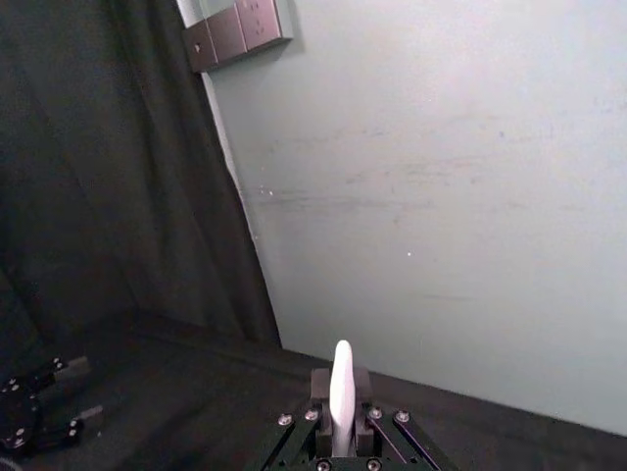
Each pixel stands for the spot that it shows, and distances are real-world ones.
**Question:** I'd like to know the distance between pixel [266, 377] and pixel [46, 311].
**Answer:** 55.1 cm

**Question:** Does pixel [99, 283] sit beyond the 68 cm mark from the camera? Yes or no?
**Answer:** yes

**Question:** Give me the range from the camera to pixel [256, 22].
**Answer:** 71.7 cm

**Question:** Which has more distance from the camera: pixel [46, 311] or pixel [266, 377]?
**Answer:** pixel [46, 311]

